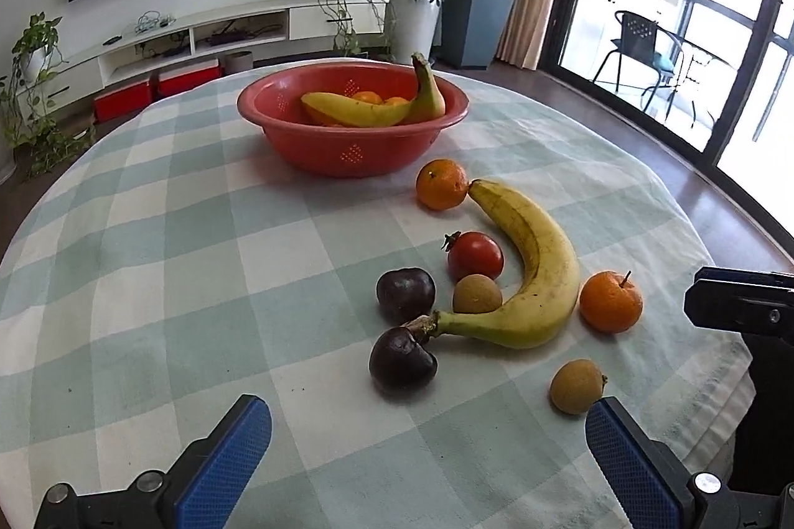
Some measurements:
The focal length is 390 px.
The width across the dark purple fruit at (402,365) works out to 2.8 cm.
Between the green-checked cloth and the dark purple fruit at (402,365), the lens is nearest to the dark purple fruit.
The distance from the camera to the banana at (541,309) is 18.8 cm.
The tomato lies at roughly 21.3 cm from the camera.
